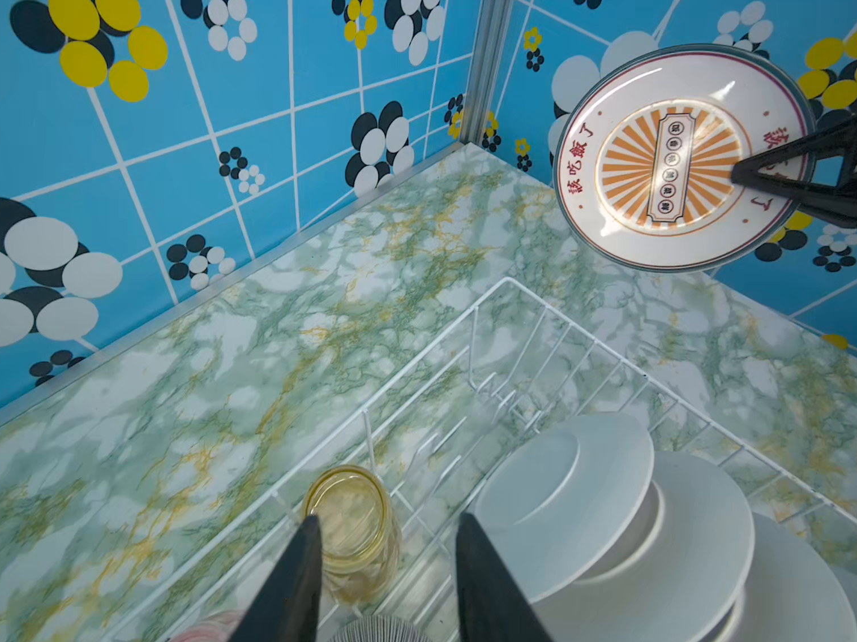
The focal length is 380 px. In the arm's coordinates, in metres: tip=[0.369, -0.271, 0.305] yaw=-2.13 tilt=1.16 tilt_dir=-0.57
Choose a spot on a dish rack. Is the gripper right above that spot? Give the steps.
Dish rack: at (418, 422)
Where the gripper would land: (374, 613)
Offset right in the image ≈ 0.046 m
Offset up in the image ≈ 0.160 m
Image right, in the arm's axes = (cos(yaw), sin(yaw)) = (cos(-2.13), sin(-2.13)) = (-0.531, -0.848)
Image up, in the arm's axes = (-sin(yaw), cos(yaw)) = (0.848, -0.531)
Move = offset right × image right + offset up × image up = 0.046 × (-0.531, -0.848) + 0.160 × (0.848, -0.531) = (0.111, -0.124) m
Goal = tip + move = (0.369, -0.271) + (0.111, -0.124) = (0.480, -0.395) m
Distance to move = √(0.111² + (-0.124)²) = 0.166 m
Lined up (within 0.02 m)? 0.166 ≥ 0.02, so no
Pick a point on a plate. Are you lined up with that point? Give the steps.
Plate: at (689, 109)
Where the gripper would land: (374, 613)
Offset right in the image ≈ 0.257 m
Offset up in the image ≈ 0.305 m
Image right, in the arm's axes = (cos(yaw), sin(yaw)) = (cos(-2.13), sin(-2.13)) = (-0.531, -0.848)
Image up, in the arm's axes = (-sin(yaw), cos(yaw)) = (0.848, -0.531)
Move = offset right × image right + offset up × image up = 0.257 × (-0.531, -0.848) + 0.305 × (0.848, -0.531) = (0.122, -0.380) m
Goal = tip + move = (0.369, -0.271) + (0.122, -0.380) = (0.491, -0.651) m
Distance to move = √(0.122² + (-0.380)²) = 0.399 m
Lined up (within 0.02 m)? 0.399 ≥ 0.02, so no
